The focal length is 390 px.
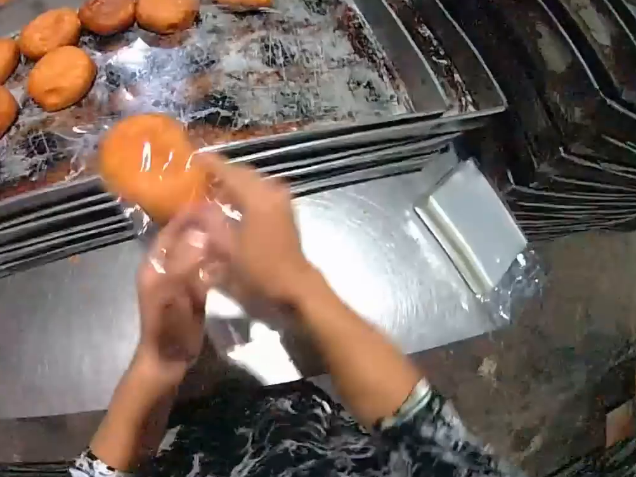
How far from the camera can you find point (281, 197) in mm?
310

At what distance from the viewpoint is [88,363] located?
53.2cm

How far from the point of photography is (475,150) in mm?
691

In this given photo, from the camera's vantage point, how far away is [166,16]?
0.473 metres

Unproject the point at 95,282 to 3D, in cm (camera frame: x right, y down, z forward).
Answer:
(-35.6, 6.5, 55.3)

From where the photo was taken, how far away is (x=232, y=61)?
50.1cm

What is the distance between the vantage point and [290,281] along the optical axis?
0.311 m

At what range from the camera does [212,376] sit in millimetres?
540

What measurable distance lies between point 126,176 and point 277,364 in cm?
46.4

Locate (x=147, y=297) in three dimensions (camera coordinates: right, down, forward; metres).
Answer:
(-0.131, 0.045, 0.279)

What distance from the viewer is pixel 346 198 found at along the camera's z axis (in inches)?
26.42

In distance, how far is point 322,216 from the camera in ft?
2.147

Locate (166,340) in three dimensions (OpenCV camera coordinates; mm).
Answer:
(-116, 79, 278)
